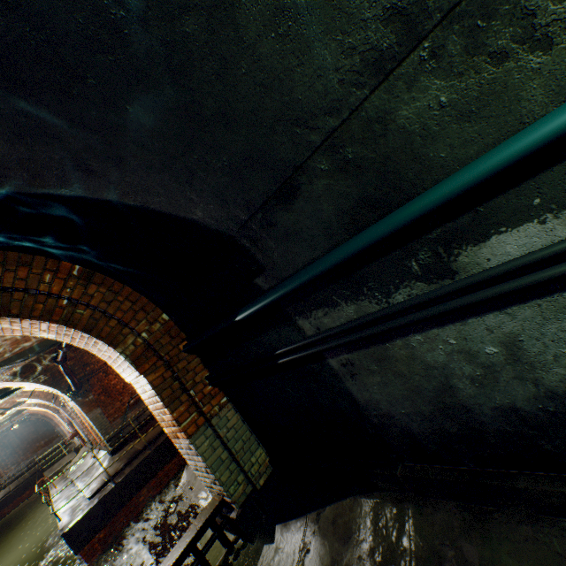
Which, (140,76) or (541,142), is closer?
(541,142)

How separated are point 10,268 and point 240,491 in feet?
12.3

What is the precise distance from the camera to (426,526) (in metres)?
2.26

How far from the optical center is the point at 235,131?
5.77 ft

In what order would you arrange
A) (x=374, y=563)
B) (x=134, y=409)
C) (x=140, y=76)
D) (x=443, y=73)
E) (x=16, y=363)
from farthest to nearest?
(x=134, y=409) → (x=16, y=363) → (x=374, y=563) → (x=140, y=76) → (x=443, y=73)

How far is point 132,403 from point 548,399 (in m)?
13.5

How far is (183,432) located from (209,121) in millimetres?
3492

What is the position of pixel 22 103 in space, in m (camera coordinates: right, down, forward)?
(-1.57, -1.08, 1.71)

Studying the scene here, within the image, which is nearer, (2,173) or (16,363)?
(2,173)

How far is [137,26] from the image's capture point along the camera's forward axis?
141 cm

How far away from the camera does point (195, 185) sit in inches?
84.6

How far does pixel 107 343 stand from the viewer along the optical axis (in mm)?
3385

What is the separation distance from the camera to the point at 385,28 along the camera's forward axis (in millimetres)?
1232

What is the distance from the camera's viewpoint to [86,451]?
15469 millimetres

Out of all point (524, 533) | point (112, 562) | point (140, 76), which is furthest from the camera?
point (112, 562)

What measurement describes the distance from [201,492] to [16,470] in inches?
1310

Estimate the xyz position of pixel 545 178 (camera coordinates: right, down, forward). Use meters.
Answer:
(1.15, -0.46, 1.24)

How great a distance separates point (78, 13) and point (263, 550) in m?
4.87

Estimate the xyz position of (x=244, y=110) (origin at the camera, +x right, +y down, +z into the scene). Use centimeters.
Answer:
(-22, -101, 165)

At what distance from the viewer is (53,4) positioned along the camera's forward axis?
133 cm

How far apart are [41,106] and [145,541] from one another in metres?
6.70

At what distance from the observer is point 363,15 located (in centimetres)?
123

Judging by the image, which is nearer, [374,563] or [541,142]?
[541,142]
